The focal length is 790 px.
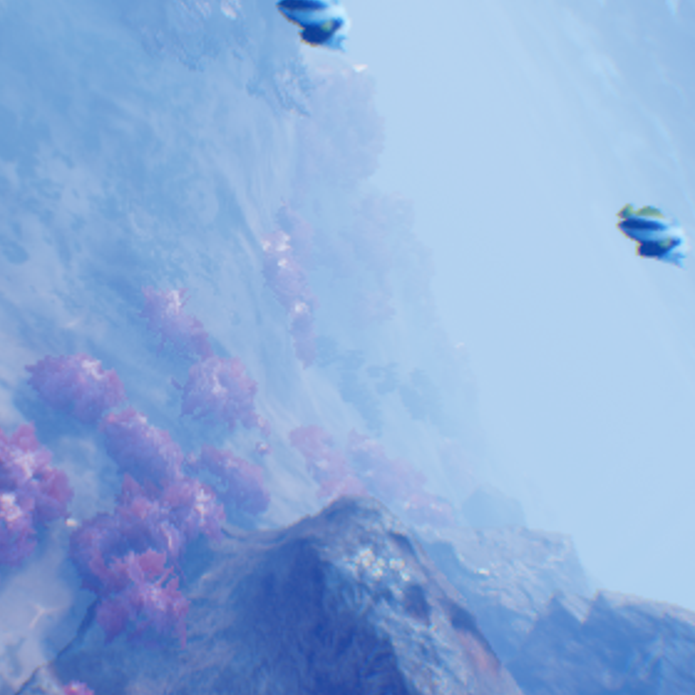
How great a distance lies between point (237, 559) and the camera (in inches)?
411

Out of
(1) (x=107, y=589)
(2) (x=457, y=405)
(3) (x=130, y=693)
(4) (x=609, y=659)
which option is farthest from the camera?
(2) (x=457, y=405)

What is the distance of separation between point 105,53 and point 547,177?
213ft

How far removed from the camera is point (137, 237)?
48.1ft

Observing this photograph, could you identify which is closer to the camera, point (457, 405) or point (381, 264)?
point (381, 264)

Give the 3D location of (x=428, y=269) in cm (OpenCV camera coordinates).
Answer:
(335, -377, 3840)

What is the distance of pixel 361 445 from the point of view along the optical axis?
21214 millimetres

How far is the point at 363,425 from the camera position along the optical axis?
27.0 meters

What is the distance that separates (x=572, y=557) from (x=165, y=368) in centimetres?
1018

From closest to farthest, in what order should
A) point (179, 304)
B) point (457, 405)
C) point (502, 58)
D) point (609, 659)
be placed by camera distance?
point (609, 659)
point (179, 304)
point (457, 405)
point (502, 58)

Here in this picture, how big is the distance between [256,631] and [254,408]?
7168 mm

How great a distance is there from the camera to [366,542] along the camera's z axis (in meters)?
9.39

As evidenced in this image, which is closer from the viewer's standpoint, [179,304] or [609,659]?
[609,659]

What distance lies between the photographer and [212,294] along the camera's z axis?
633 inches

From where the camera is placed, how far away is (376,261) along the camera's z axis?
30013 millimetres

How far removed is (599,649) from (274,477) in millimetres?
5410

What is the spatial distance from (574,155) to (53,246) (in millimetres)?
47577

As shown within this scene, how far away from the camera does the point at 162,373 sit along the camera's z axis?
13643 millimetres

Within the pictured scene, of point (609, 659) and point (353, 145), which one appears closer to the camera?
point (609, 659)

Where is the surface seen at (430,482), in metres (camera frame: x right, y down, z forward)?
(2.53, 4.58, 29.40)

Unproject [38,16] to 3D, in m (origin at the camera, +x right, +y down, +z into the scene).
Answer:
(-5.94, -6.42, 14.03)

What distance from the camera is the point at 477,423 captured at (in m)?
47.6

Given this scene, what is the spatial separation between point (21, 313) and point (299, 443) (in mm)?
7197
